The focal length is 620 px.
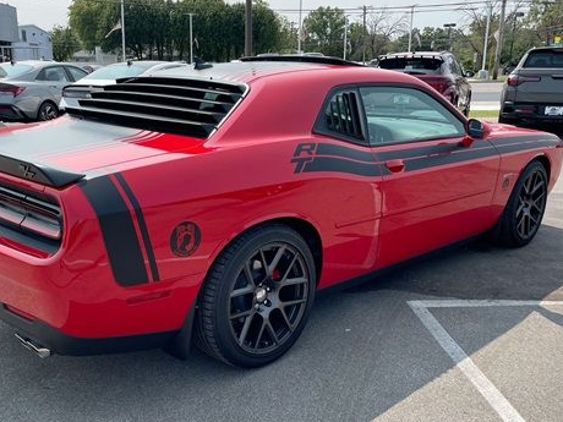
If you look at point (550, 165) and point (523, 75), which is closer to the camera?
point (550, 165)

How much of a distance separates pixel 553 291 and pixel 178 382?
9.34 feet

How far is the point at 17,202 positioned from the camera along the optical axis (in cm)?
269

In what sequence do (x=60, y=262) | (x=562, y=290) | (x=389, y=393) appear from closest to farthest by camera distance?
(x=60, y=262) < (x=389, y=393) < (x=562, y=290)

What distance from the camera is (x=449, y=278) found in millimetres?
4716

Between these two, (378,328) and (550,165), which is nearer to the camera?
(378,328)

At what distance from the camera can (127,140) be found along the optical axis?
10.4 ft

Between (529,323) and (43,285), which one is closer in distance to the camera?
(43,285)

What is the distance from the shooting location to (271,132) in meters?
3.25

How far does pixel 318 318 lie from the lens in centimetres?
394

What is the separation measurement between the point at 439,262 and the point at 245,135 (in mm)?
2561

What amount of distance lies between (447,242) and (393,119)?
102cm

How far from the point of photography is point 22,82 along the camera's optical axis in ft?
39.0

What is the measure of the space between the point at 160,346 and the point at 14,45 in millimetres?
70046

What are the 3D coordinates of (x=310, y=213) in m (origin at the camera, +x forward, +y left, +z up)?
(3.30, -0.15, -0.01)

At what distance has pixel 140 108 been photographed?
3.62 m

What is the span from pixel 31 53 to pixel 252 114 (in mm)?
76846

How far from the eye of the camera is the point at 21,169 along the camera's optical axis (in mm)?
2579

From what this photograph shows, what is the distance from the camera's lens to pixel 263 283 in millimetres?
3197

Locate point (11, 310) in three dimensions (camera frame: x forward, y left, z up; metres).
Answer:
(2.67, 1.20, -0.44)

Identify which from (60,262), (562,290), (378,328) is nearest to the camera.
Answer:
(60,262)

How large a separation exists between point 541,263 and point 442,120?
5.10ft

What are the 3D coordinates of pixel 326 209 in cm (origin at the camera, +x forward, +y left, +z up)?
(339, -24, 1)
